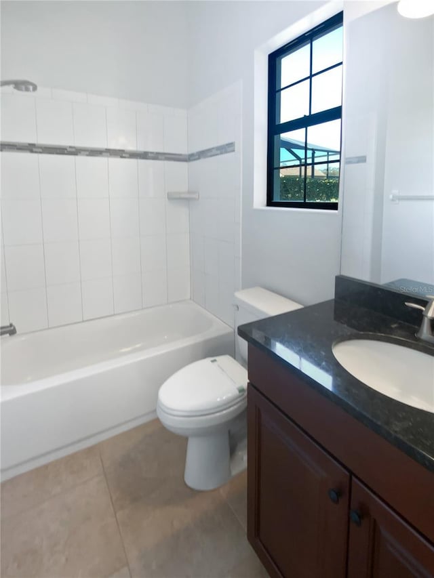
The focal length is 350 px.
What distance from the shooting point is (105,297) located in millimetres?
2574

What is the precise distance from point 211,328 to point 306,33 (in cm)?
173

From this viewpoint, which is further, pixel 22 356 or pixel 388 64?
pixel 22 356

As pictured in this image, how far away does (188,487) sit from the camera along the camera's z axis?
164 centimetres

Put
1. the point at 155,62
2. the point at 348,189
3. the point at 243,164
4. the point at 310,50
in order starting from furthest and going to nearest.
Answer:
the point at 155,62, the point at 243,164, the point at 310,50, the point at 348,189

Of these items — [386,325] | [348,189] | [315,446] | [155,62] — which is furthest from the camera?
[155,62]

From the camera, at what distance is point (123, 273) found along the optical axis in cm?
261

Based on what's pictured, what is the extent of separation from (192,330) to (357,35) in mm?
2086

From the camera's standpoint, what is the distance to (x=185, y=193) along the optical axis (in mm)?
2592

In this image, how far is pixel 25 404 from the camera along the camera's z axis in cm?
166

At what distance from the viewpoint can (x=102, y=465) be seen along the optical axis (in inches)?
70.1

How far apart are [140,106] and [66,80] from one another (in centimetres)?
49

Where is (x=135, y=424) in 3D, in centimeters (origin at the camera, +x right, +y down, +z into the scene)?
(-49, 81, 207)

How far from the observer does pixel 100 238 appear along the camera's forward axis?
2473 mm

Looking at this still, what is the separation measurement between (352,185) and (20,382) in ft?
7.33

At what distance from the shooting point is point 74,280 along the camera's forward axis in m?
2.43

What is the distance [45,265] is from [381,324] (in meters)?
2.07

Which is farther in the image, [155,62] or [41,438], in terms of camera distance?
[155,62]

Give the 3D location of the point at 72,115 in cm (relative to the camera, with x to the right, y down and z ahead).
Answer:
(-94, -112, 223)

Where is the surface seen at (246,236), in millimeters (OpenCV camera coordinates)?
(180, -319, 2113)

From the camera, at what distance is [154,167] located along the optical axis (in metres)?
2.59

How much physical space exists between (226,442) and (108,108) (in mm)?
2220

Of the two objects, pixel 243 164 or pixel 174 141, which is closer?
pixel 243 164
